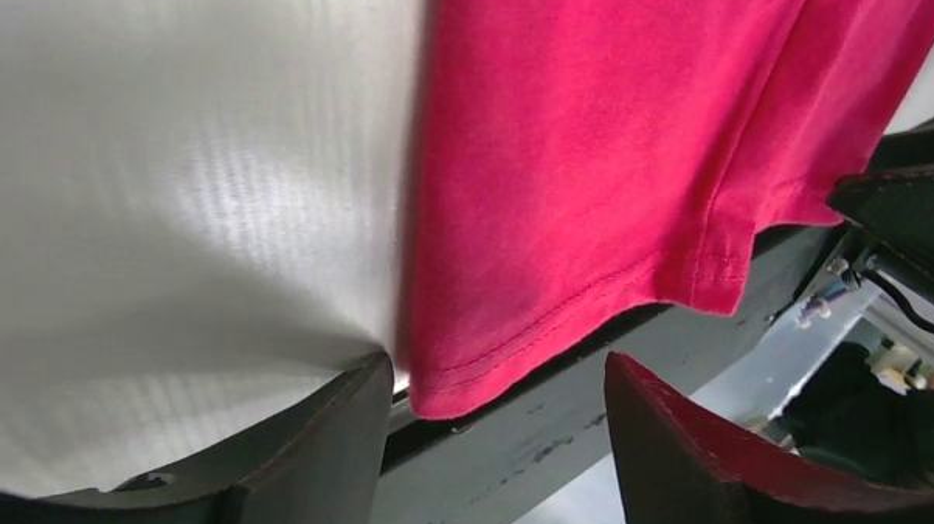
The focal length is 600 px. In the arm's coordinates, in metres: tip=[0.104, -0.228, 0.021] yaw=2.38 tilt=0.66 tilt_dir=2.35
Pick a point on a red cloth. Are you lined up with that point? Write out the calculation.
Red cloth: at (657, 86)
Where the gripper would land if lowered vertically: (469, 350)
Gap right in the picture ≈ 0.057 m
Gap up in the picture ≈ 0.052 m
Picture right, in the arm's axes = (cos(yaw), sin(yaw)) = (cos(2.38), sin(2.38)) = (-0.724, 0.690)
Picture up, in the arm's axes = (-sin(yaw), cos(yaw)) = (-0.690, -0.724)
Move = gap right × picture right + gap up × picture up = 0.057 × (-0.724, 0.690) + 0.052 × (-0.690, -0.724) = (-0.077, 0.002) m
Target = tip + move = (0.104, -0.228) + (-0.077, 0.002) = (0.027, -0.226) m
Length of the move = √((-0.077)² + 0.002²) = 0.077 m
Lined up (within 0.02 m)? 0.077 ≥ 0.02, so no
